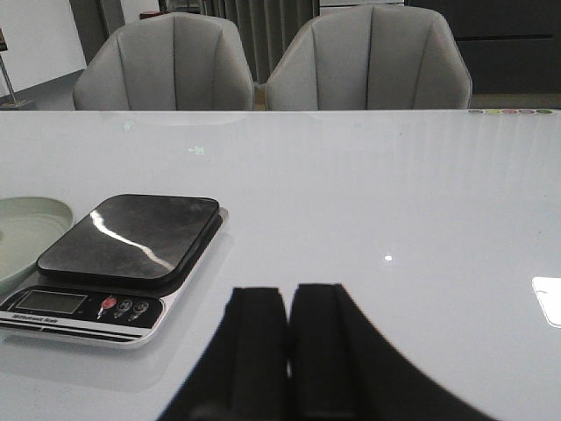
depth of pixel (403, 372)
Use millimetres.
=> Pixel (403, 372) sits about 79 millimetres away.
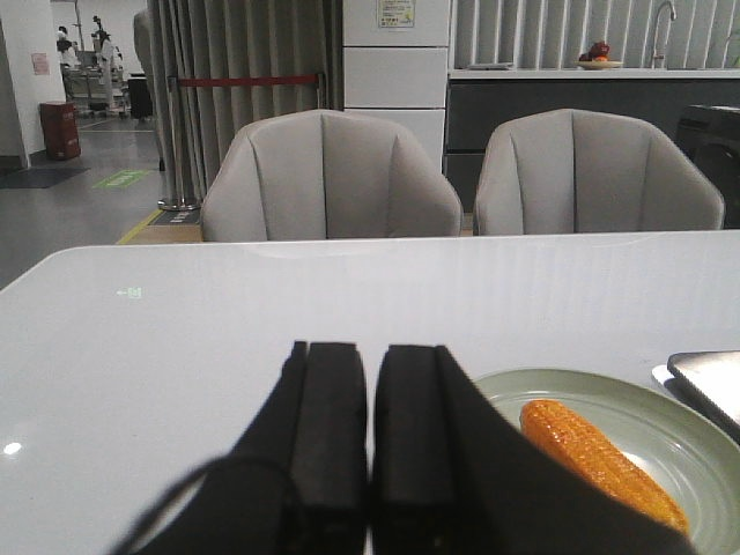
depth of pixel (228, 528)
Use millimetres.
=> Pixel (228, 528) sits about 64 millimetres away.
